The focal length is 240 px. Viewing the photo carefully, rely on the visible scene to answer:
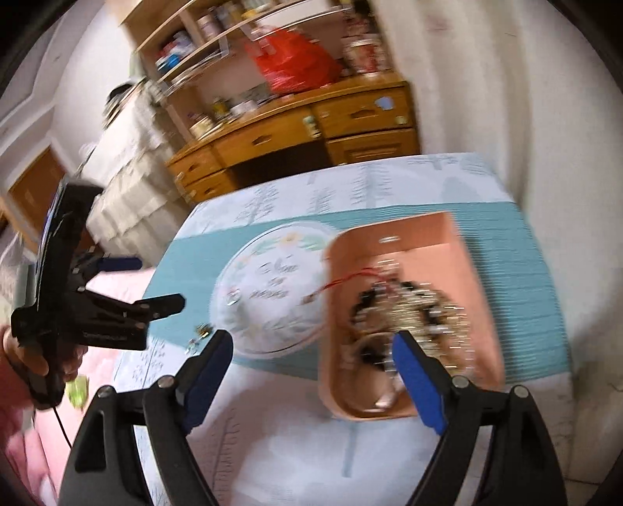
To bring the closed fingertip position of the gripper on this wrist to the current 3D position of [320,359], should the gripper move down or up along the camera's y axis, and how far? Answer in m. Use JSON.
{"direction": "down", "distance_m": 0.050}

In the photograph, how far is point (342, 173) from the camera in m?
0.397

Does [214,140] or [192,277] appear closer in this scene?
[192,277]

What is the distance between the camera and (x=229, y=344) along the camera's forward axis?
0.355 feet

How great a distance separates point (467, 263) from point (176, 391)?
0.692ft

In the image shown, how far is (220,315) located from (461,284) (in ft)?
0.933

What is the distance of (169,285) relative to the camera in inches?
15.17

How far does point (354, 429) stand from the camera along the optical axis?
0.533 feet

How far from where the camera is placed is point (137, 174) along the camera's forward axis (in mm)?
1002

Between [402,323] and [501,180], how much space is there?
0.293 metres

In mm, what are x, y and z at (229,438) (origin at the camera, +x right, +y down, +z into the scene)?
(-85, 173, 187)

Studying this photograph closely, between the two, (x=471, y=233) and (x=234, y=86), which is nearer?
(x=471, y=233)

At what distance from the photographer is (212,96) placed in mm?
1120

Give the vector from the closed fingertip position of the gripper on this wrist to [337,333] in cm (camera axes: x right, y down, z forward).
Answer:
(1.9, 1.8, 6.3)

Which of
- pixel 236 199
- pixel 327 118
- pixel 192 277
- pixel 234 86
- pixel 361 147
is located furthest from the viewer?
pixel 234 86

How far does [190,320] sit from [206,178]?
0.970 meters

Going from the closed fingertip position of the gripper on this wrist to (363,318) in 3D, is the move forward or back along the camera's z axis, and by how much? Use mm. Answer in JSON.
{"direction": "forward", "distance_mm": 76}

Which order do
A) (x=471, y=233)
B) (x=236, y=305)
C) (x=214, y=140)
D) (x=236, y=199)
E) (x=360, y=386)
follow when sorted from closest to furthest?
(x=360, y=386), (x=471, y=233), (x=236, y=305), (x=236, y=199), (x=214, y=140)

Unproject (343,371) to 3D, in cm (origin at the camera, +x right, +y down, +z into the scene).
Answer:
(2.4, 8.2, 17.7)

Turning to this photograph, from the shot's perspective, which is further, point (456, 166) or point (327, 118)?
point (327, 118)

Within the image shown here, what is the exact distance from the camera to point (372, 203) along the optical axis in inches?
12.67

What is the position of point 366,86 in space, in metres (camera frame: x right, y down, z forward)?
(0.177, -0.596, 0.601)

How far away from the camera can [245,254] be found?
35.2cm

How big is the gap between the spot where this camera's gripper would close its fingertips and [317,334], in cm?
10.7

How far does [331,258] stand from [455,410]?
0.182m

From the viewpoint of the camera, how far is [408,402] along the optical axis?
0.515 ft

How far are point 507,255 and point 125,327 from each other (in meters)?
0.359
